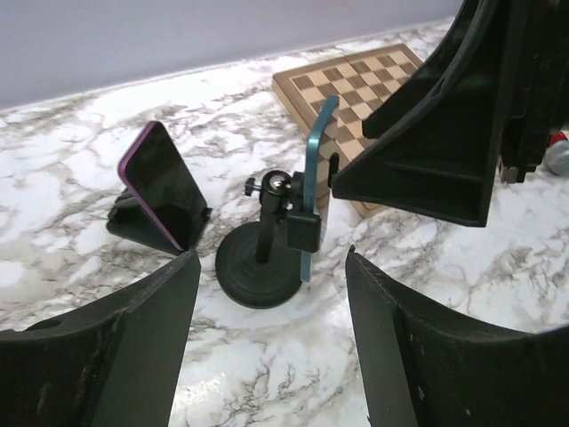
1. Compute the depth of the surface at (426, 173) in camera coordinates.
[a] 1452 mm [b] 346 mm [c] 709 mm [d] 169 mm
d
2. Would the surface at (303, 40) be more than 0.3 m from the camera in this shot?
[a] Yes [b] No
a
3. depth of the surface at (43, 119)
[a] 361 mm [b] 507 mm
b
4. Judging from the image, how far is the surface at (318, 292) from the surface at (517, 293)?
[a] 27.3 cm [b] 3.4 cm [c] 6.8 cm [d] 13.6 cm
a
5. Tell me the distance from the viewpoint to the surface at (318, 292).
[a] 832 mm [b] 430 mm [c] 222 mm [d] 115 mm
b
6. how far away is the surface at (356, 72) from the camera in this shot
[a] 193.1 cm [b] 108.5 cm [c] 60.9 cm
c
